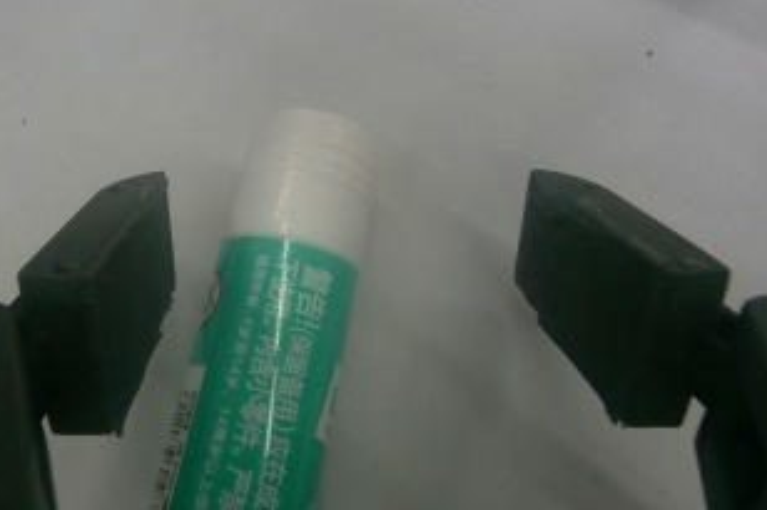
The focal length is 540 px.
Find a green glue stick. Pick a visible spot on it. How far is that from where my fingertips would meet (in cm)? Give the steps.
Where the fingertips would meet: at (350, 242), depth ≈ 11.2 cm
Green glue stick: at (252, 416), depth ≈ 7.9 cm
Forward = object depth - fingertip depth = 7.9 - 11.2 = -3.3 cm
Right of the fingertips ≈ -1.7 cm
Down from the fingertips ≈ 2.3 cm
Distance = sqrt(forward^2 + right^2 + down^2) = sqrt((-3.3)^2 + (-1.7)^2 + 2.3^2) = 4.4 cm
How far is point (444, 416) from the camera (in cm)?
10.0
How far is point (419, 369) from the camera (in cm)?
10.3
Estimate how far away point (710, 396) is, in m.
0.064
